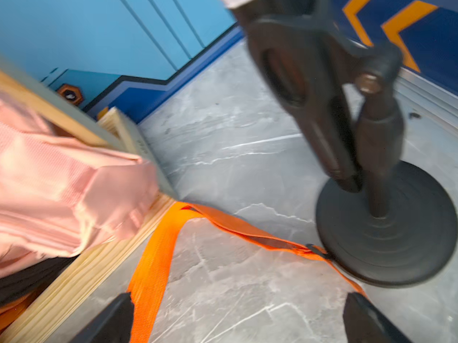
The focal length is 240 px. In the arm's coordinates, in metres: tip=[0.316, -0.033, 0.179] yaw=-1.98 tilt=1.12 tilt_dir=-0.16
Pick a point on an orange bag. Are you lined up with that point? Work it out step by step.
Orange bag: at (150, 277)
Going straight down, the gripper lands at: (320, 328)
Error right in the image ~ -0.193 m
Error up in the image ~ 0.051 m
Image right, in the arm's axes = (cos(yaw), sin(yaw)) = (cos(-1.98), sin(-1.98)) = (-0.398, -0.917)
Image up, in the arm's axes = (-sin(yaw), cos(yaw)) = (0.917, -0.398)
Move = error right * image right + error up * image up = -0.193 * (-0.398, -0.917) + 0.051 * (0.917, -0.398) = (0.124, 0.157) m
New position = tip + move = (0.316, -0.033) + (0.124, 0.157) = (0.440, 0.124) m
Distance to move = sqrt(0.124**2 + 0.157**2) = 0.200 m
Lined up (within 0.02 m)? 0.200 >= 0.02, so no
